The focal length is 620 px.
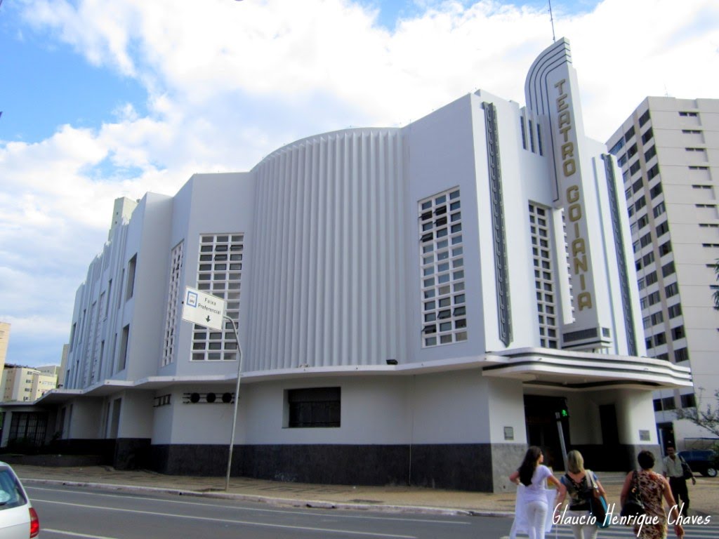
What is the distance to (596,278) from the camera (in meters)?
21.1

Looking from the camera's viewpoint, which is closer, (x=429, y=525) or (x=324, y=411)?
(x=429, y=525)

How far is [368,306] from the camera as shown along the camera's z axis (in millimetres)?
21547

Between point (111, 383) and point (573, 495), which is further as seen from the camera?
point (111, 383)

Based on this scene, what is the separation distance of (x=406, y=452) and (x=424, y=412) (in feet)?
4.71

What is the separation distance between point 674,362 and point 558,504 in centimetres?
5353

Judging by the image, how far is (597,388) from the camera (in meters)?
21.8

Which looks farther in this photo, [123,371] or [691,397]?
[691,397]

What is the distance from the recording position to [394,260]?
21656mm

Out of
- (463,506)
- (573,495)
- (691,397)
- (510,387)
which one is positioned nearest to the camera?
(573,495)

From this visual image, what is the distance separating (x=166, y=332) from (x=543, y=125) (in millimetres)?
18030

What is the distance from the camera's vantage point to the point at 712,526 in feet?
39.0

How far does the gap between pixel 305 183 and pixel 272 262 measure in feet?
11.0

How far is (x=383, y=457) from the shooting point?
20031mm

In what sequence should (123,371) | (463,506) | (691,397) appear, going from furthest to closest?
(691,397) → (123,371) → (463,506)

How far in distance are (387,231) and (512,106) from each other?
6.29 meters

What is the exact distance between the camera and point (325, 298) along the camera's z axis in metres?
22.2

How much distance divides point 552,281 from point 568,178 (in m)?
3.67

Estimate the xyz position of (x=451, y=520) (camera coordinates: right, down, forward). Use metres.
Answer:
(1.87, 5.12, 12.66)

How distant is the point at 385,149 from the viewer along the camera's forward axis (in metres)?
22.9

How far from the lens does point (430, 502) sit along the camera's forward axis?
15.4 m

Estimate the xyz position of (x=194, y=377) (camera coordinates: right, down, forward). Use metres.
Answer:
(-6.32, 4.12, 23.70)

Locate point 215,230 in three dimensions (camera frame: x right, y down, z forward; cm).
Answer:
(-614, -166, 2636)
